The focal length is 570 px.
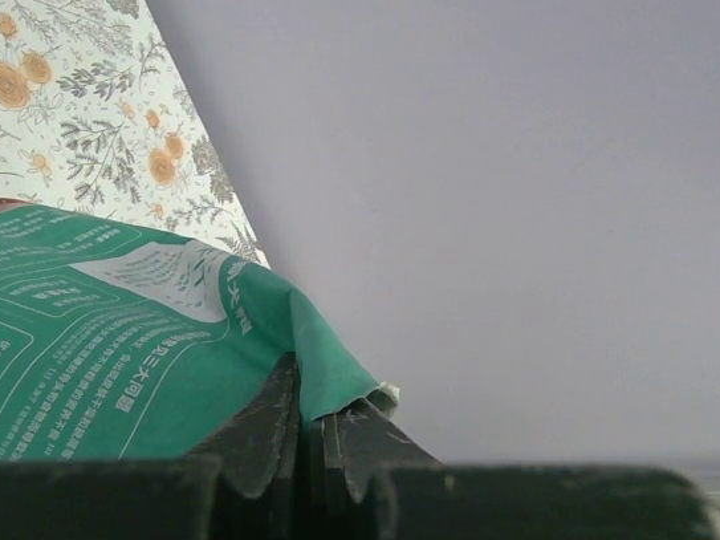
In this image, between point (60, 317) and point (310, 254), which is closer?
point (60, 317)

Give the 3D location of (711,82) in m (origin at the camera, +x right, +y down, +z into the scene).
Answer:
(0.340, -0.181, 0.579)

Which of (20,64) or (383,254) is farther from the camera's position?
(383,254)

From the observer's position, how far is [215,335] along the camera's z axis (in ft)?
0.518

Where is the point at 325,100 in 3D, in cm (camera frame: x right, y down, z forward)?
(-4.3, -20.2, 68.7)

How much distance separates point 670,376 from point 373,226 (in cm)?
43.0

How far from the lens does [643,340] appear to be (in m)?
0.740

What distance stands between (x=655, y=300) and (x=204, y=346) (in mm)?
683

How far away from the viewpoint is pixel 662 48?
1.889 feet

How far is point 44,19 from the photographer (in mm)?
514

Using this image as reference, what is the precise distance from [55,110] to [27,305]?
0.413 meters

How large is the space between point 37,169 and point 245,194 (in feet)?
1.055

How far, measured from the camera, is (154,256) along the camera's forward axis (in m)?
0.190

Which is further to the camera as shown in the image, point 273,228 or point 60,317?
point 273,228

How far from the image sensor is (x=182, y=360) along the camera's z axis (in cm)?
15.1

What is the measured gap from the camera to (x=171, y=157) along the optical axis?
25.28 inches

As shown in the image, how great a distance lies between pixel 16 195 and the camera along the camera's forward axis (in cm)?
45.2
